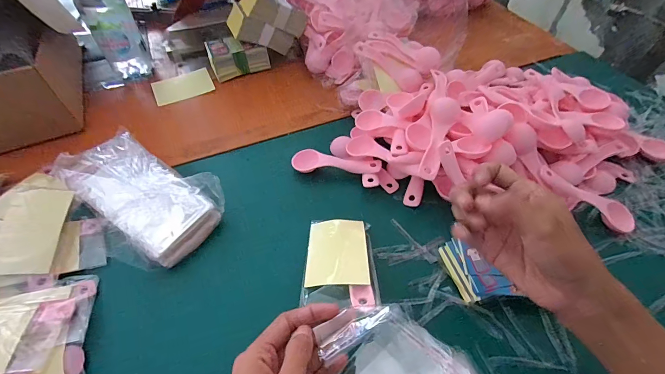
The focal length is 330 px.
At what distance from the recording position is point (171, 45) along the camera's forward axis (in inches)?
23.77

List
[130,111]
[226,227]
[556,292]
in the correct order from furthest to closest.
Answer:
[130,111] > [226,227] > [556,292]

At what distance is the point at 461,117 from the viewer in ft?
1.29

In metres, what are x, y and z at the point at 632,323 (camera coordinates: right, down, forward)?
(0.204, 0.092, 0.222)

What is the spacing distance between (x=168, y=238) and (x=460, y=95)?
39.9cm

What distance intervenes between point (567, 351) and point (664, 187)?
0.27 metres

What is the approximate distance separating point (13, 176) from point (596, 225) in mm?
696

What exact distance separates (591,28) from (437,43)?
2.280 ft

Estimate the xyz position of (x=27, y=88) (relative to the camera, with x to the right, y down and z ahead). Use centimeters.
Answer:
(-38.7, -12.5, 41.5)

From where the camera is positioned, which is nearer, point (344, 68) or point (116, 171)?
point (116, 171)

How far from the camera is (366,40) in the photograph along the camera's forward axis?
490 mm

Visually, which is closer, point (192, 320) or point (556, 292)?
point (556, 292)

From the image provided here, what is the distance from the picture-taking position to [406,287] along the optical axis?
0.33 m

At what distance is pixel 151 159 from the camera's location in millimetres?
398

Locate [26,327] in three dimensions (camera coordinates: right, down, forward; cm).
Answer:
(-26.3, 12.1, 28.0)

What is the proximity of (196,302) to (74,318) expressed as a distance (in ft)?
0.34

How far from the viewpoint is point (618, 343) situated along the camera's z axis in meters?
0.22

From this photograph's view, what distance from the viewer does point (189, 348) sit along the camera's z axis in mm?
337

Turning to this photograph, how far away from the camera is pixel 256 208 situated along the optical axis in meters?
0.40

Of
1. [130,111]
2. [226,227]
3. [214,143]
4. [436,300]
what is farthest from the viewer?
[130,111]

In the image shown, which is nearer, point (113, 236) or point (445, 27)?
point (113, 236)

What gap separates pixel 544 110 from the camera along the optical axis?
40.6 cm

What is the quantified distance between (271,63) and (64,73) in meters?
0.34
